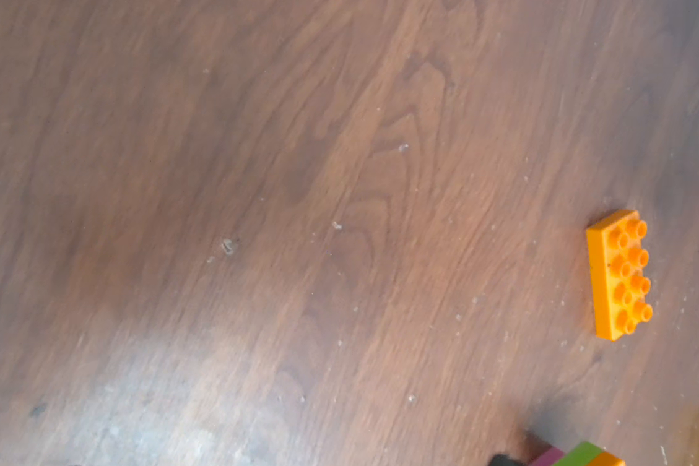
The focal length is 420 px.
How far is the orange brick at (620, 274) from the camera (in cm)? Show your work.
Physical size ≈ 6.6 cm
Edges: (614, 213), (627, 333)
Apparent size = √((627 - 614)² + (333 - 213)²) = 121 px
Distance = focal length · physical size / apparent size = 420 · 6.6 / 121 = 22.9 cm
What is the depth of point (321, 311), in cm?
17.0
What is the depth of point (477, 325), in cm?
20.6
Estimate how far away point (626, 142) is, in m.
0.235
